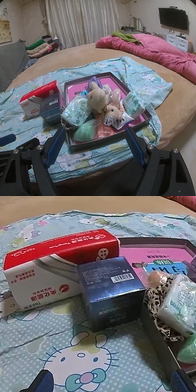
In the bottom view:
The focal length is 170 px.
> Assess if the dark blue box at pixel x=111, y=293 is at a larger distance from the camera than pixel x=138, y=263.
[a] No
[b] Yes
[a] No
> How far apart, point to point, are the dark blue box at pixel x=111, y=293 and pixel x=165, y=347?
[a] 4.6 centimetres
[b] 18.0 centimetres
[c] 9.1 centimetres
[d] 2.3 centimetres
[c] 9.1 centimetres
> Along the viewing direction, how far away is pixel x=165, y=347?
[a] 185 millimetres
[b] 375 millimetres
[a] 185 millimetres
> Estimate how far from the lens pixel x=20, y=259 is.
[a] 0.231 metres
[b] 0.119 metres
[a] 0.231 metres
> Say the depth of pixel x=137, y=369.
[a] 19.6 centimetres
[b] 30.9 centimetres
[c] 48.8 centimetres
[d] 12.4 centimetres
[a] 19.6 centimetres
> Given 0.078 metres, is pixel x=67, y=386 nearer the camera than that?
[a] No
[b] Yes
[a] No
